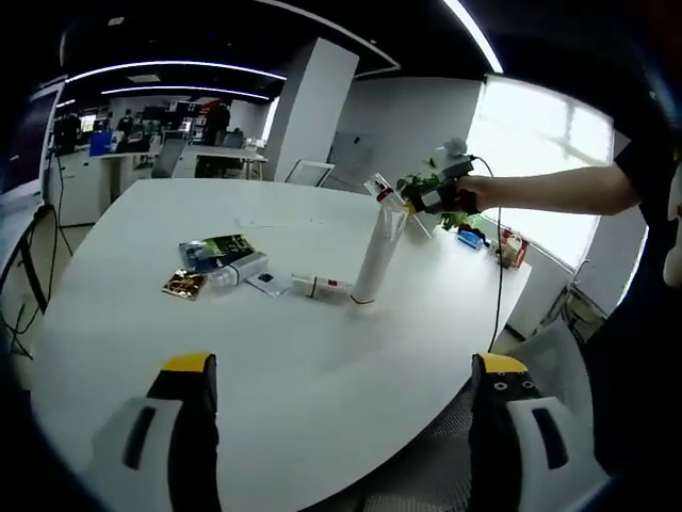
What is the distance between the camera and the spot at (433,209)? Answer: 0.371 m, roughly.
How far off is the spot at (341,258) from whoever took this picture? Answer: The depth is 0.539 m.
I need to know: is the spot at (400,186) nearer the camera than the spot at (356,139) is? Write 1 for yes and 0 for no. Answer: 1
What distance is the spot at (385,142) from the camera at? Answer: It's roughly 3.010 m from the lens.
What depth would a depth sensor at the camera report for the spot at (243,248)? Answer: Roughly 0.446 m from the viewpoint.
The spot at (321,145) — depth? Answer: The spot at (321,145) sits about 2.858 m away.
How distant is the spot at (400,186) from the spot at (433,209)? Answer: Approximately 0.786 m.
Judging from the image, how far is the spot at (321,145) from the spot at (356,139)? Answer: Roughly 0.833 m in a straight line.
